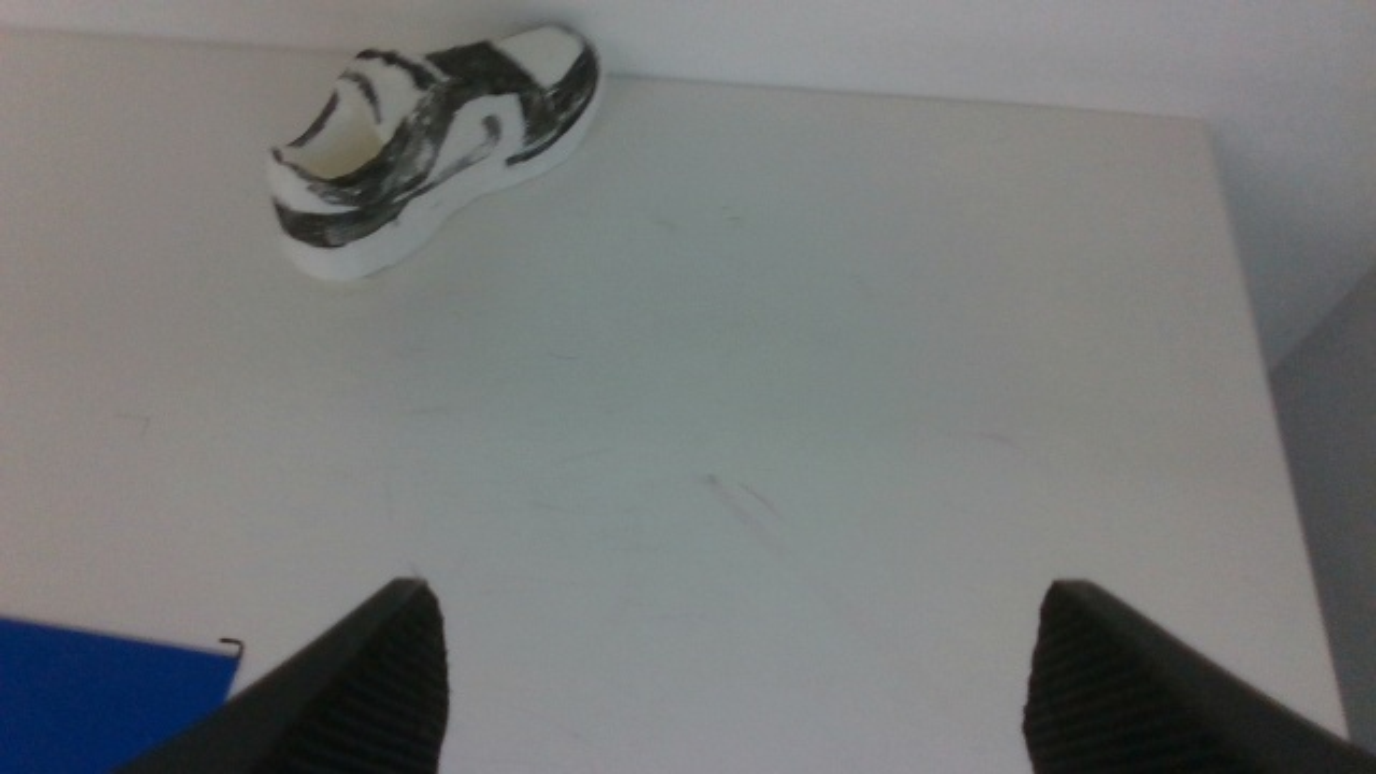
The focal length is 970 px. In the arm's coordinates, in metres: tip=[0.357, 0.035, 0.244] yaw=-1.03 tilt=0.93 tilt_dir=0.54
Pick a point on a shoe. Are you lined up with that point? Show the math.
Shoe: pixel (452, 121)
Going straight down, the gripper lands: below the picture
Error right in the picture ≈ -0.107 m
Error up in the picture ≈ 0.276 m
Picture right, in the arm's axes = (cos(yaw), sin(yaw)) = (cos(-1.03), sin(-1.03)) = (0.515, -0.857)
Picture up, in the arm's axes = (-sin(yaw), cos(yaw)) = (0.857, 0.515)
Move = error right × picture right + error up × picture up = -0.107 × (0.515, -0.857) + 0.276 × (0.857, 0.515) = (0.181, 0.234) m
Goal = tip + move = (0.357, 0.035) + (0.181, 0.234) = (0.538, 0.269) m
Length of the move = √(0.181² + 0.234²) = 0.296 m
Lined up (within 0.02 m)? 0.296 ≥ 0.02, so no
